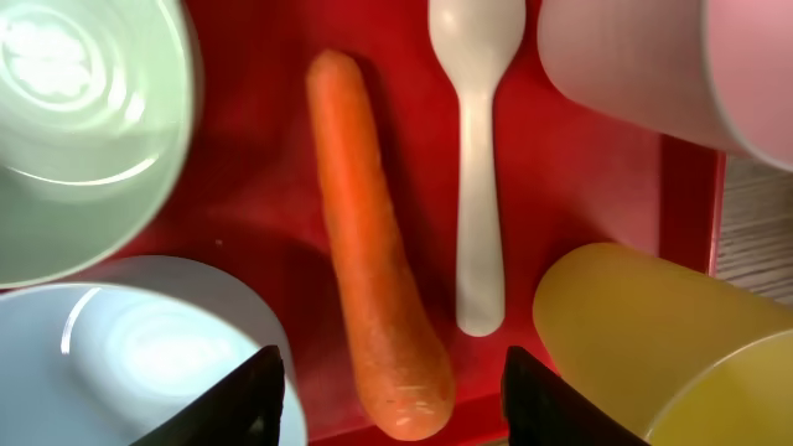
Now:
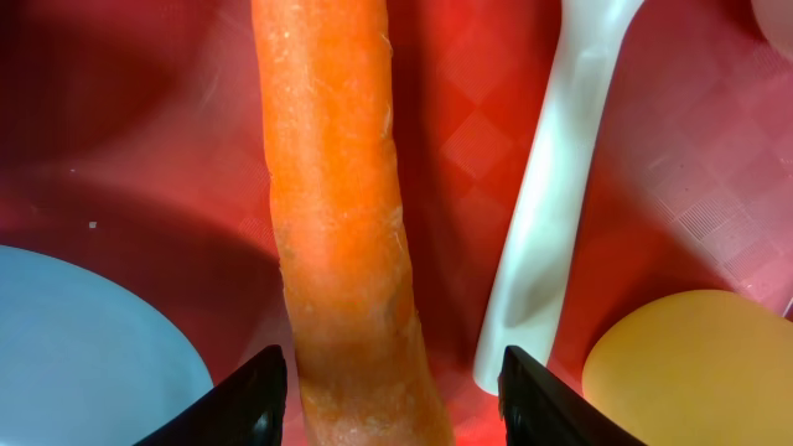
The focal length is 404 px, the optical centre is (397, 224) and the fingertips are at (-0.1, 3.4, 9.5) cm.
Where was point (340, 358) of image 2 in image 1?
[368, 287]
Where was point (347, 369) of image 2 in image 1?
[372, 293]
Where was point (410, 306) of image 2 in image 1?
[404, 260]
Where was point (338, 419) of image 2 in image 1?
[371, 329]
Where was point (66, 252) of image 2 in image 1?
[205, 258]
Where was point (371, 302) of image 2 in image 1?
[380, 253]
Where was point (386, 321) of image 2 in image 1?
[391, 264]
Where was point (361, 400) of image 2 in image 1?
[382, 315]
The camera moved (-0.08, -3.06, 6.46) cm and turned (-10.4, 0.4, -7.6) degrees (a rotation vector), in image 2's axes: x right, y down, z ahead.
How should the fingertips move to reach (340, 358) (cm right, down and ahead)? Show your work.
In image 1: (368, 287)
Lens distortion: small
Corrected for the turn = (368, 287) rotated by (10.4, -0.4, 7.6) degrees = (362, 209)
Shift in y = 209 - 358 = -149 px
Pixels from centre = 209 - 224 = -15 px
Depth = (focal length × move down - pixels from centre × move ahead) / shift = (404 × (-3.06) - (-15) × 6.46) / (-149) = (-1236.24 - (-96.9)) / (-149) = -1139.34 / (-149) = 7.6 cm
Right of the camera = (x - centre x) × depth / focal length = (340 - 397) × 7.6 / 404 = -1.1 cm
Down from the camera = (y - centre y) × depth / focal length = (358 - 224) × 7.6 / 404 = 2.5 cm
From the fingertips = (right, down, depth) - fingertips = (-1.1, 2.5, 7.6) - (-0.1, 3.4, 9.5) = (-1.0, -0.9, -1.9) cm
Between the fingers? maybe
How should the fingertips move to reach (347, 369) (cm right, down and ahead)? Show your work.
In image 1: (372, 293)
Lens distortion: small
Corrected for the turn = (372, 293) rotated by (10.4, -0.4, 7.6) degrees = (366, 215)
Shift in y = 215 - 369 = -154 px
Pixels from centre = 215 - 224 = -9 px
Depth = (focal length × move down - pixels from centre × move ahead) / shift = (404 × (-3.06) - (-9) × 6.46) / (-154) = (-1236.24 - (-58.14)) / (-154) = -1178.1 / (-154) = 7.6 cm
Right of the camera = (x - centre x) × depth / focal length = (347 - 397) × 7.6 / 404 = -0.9 cm
Down from the camera = (y - centre y) × depth / focal length = (369 - 224) × 7.6 / 404 = 2.7 cm
From the fingertips = (right, down, depth) - fingertips = (-0.9, 2.7, 7.6) - (-0.1, 3.4, 9.5) = (-0.8, -0.7, -1.9) cm
Between the fingers? maybe
